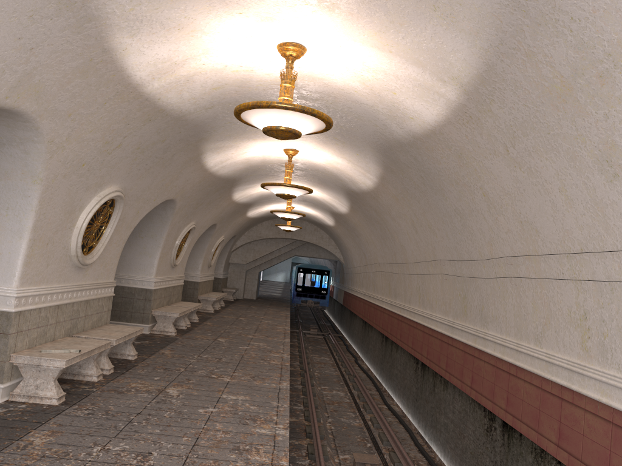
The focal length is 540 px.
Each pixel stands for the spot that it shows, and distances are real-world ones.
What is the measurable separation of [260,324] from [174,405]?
31.1 ft

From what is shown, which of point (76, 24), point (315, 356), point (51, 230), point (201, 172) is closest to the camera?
point (76, 24)

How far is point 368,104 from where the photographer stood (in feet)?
21.6

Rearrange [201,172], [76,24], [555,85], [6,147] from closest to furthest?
[555,85] < [76,24] < [6,147] < [201,172]

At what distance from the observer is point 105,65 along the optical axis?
4.90 meters

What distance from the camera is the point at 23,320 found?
612 cm

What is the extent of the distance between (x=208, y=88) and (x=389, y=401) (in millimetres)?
8654

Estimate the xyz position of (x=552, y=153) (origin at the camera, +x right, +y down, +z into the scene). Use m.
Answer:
(1.98, -0.65, 4.42)

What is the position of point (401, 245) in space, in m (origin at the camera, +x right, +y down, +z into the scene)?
(1.94, 0.27, 11.51)

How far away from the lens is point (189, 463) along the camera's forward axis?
466 centimetres

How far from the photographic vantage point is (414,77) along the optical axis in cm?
527

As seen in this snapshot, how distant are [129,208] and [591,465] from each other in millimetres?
7074

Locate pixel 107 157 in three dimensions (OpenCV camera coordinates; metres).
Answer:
(-2.51, -0.93, 6.65)

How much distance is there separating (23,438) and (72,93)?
10.4 feet

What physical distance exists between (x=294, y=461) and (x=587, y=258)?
523 cm

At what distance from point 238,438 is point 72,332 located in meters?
3.45

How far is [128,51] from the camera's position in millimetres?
4877

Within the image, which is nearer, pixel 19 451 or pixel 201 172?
pixel 19 451

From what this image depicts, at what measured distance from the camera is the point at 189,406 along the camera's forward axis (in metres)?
6.42

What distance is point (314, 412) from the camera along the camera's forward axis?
9.83m

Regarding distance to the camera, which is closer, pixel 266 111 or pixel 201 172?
pixel 266 111

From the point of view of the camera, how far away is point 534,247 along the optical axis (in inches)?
214

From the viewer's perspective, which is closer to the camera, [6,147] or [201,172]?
[6,147]
